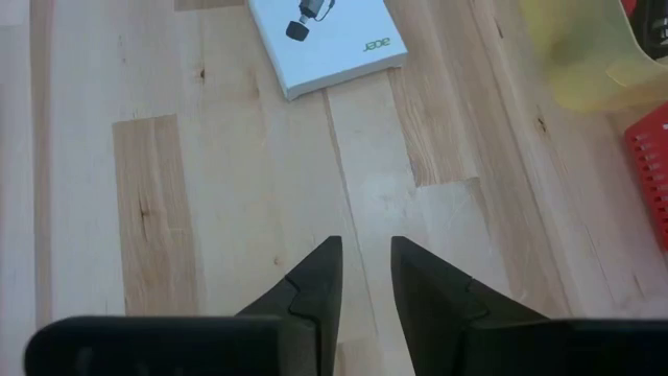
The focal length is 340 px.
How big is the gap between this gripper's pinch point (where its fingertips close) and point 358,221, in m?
0.098

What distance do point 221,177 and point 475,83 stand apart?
0.183 m

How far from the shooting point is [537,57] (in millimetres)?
249

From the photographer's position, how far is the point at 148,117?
20.7 cm

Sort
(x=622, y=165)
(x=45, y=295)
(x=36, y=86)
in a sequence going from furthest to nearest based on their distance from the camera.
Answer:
(x=622, y=165) > (x=36, y=86) > (x=45, y=295)

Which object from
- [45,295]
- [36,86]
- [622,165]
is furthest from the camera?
[622,165]

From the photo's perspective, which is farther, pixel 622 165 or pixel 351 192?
pixel 622 165

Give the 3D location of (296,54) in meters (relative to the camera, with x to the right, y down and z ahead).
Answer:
(-0.023, -0.083, 0.207)

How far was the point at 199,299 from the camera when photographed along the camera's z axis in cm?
18.7

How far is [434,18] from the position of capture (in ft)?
0.811

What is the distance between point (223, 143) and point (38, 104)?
112 mm

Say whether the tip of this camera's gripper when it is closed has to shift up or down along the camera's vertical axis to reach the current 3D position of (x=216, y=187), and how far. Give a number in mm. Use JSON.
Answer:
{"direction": "up", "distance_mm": 20}

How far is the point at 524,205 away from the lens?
0.727 ft

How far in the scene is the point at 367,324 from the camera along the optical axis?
19.4 centimetres

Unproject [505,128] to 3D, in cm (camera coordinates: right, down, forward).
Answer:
(11.7, -4.2, 23.3)

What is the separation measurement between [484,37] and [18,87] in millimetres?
308

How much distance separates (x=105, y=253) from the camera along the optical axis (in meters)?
0.187

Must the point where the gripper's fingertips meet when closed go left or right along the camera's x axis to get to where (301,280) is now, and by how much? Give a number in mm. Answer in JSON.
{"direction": "left", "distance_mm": 18}

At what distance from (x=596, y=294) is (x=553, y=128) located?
112 millimetres

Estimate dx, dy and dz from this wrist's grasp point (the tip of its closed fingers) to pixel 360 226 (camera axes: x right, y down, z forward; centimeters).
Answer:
(0.5, 0.3, 9.7)

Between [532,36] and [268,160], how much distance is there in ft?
0.710

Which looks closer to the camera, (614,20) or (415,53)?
(614,20)

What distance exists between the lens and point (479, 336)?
0.179 ft

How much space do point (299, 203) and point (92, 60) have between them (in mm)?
159

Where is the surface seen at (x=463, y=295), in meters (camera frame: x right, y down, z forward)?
(0.026, 0.021, 0.068)

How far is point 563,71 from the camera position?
0.751 feet

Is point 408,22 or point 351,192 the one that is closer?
point 351,192
